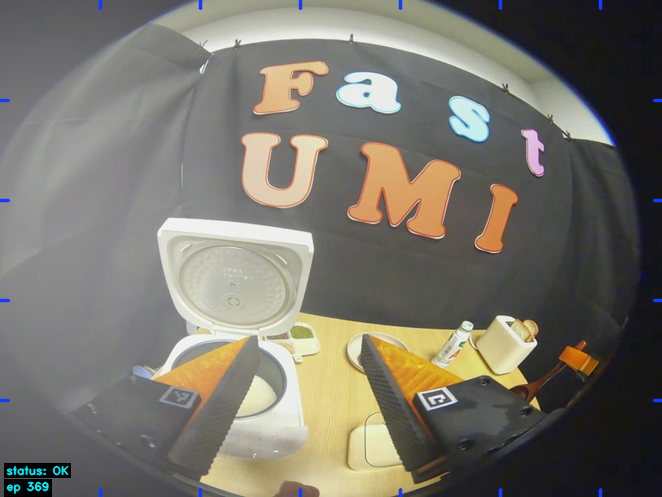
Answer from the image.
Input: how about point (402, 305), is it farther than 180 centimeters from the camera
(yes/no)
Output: No.
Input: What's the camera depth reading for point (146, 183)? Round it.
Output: About 58 centimeters.
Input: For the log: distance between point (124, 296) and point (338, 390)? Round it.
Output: About 82 centimeters.
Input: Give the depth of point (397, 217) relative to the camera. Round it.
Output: About 71 centimeters.
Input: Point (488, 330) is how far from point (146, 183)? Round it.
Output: About 147 centimeters.
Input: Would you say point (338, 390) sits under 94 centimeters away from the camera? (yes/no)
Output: Yes.
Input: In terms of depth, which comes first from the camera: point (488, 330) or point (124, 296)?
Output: Point (124, 296).
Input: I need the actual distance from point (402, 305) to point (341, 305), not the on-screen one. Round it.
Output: About 24 centimeters.
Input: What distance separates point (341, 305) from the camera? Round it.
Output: About 85 centimeters.
